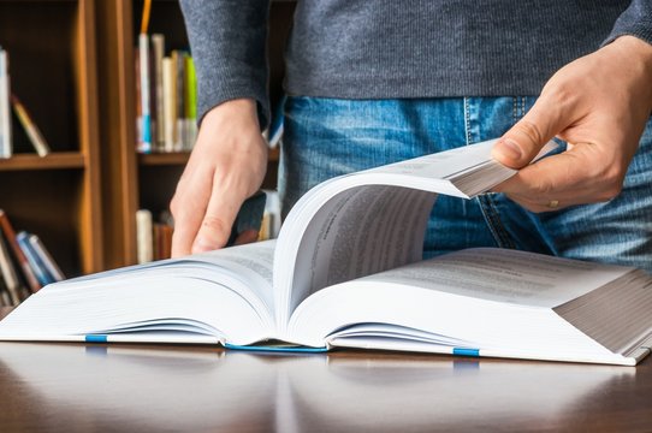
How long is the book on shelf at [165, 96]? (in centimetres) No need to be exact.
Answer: Roughly 22 centimetres at its longest.
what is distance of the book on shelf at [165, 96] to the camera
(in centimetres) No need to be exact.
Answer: Roughly 280 centimetres from the viewpoint.
